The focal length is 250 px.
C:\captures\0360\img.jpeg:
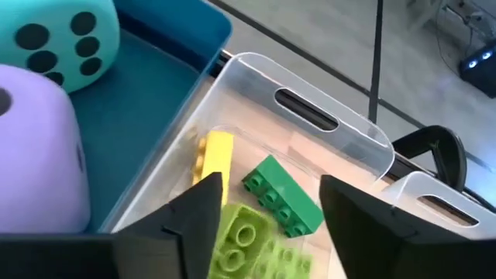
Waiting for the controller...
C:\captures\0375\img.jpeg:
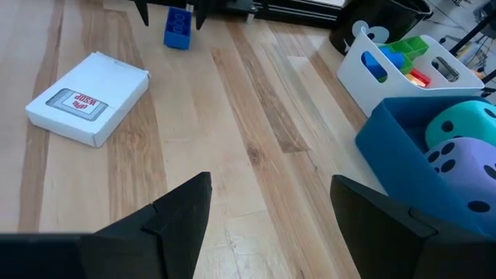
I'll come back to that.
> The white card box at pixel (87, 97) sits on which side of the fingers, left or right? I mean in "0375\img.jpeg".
Left.
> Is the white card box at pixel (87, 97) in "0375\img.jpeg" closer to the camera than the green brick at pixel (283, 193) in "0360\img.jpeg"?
No.
